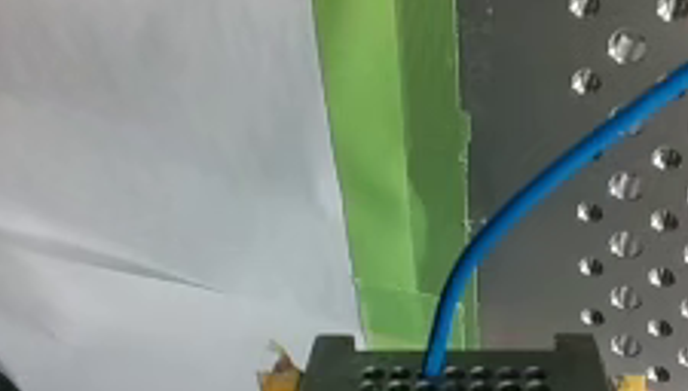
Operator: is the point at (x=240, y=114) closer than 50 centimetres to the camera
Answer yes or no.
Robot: yes
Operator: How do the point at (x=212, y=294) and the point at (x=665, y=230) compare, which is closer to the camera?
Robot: The nearer to the camera, of the point at (x=212, y=294) and the point at (x=665, y=230), is the point at (x=665, y=230).
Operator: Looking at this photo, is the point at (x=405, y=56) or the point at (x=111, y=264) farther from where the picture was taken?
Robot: Of the point at (x=405, y=56) and the point at (x=111, y=264), the more distant from the viewpoint is the point at (x=111, y=264).
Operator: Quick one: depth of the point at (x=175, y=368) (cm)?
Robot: From the viewpoint of this photo, the point at (x=175, y=368) is 41.2 centimetres away.
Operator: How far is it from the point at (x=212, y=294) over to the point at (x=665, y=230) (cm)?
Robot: Straight-line distance, the point at (x=212, y=294) to the point at (x=665, y=230): 18.5 centimetres.
